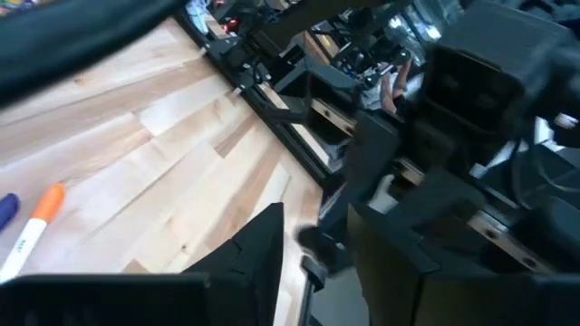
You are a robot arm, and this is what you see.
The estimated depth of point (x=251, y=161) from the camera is 54.5 cm.
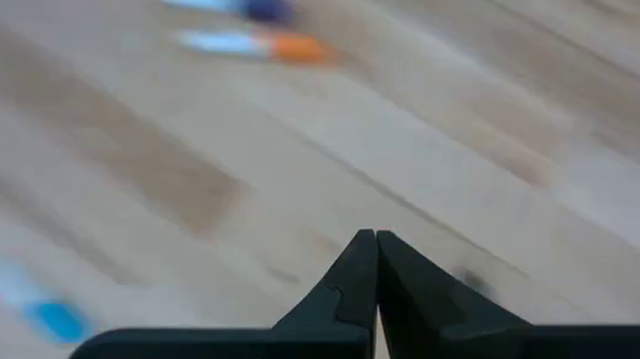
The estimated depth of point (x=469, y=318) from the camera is 6.0 cm.
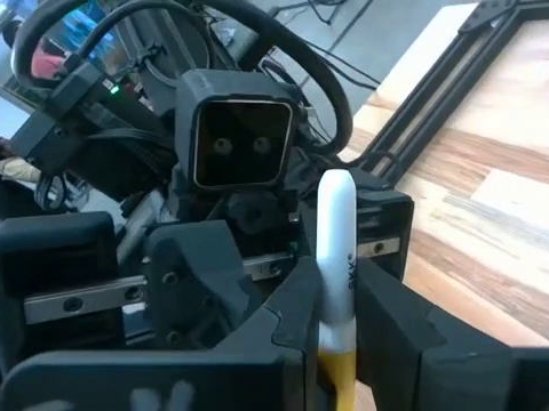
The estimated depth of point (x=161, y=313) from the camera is 14.0 cm.
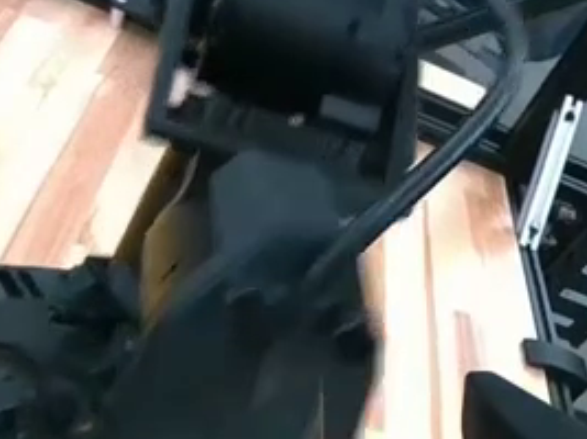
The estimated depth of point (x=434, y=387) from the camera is 49.1 cm.
